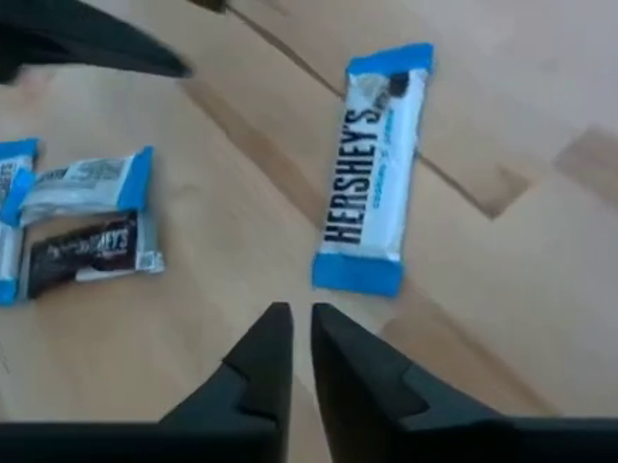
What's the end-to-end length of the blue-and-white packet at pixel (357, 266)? 0.093 m
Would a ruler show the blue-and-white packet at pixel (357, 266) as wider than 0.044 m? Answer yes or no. no
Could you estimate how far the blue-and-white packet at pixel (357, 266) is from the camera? 0.165 m
